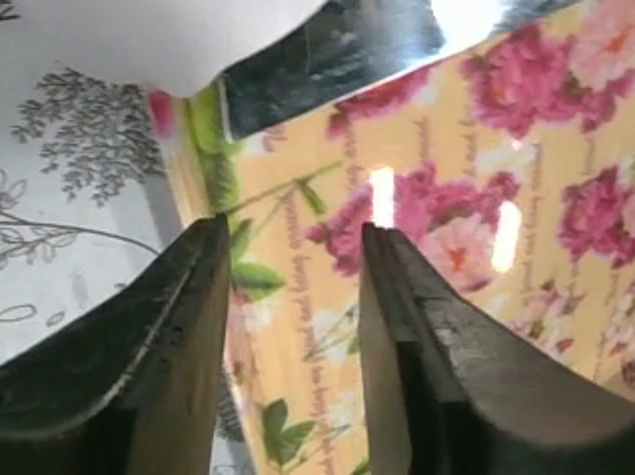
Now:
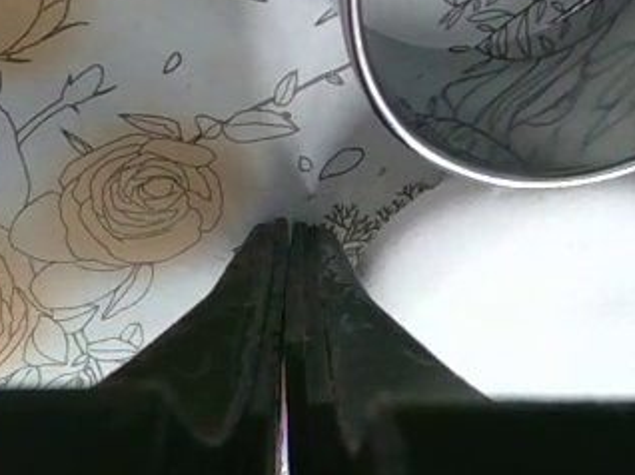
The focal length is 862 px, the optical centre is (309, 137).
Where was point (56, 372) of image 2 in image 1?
out of view
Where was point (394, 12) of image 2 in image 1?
out of view
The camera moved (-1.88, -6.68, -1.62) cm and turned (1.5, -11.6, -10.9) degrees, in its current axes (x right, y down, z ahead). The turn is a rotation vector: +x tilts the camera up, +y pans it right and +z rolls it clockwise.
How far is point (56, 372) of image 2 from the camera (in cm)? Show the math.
Same point in image 1: out of view, so can't triangulate
Estimated depth: about 15.4 cm
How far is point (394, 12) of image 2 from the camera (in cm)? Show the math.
Same point in image 1: out of view, so can't triangulate
Estimated depth: about 13.2 cm
